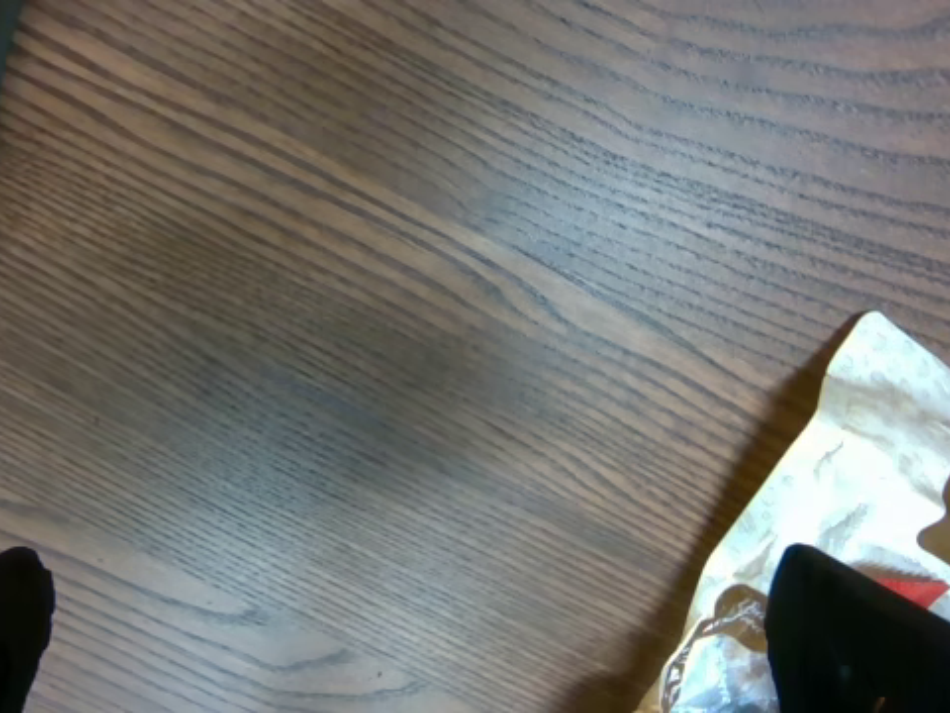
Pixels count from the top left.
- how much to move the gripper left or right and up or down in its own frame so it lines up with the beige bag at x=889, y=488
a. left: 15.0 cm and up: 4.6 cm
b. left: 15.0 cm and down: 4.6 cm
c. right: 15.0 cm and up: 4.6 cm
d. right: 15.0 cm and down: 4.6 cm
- d. right: 15.0 cm and down: 4.6 cm
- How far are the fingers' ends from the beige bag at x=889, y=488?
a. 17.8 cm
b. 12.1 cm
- a. 17.8 cm
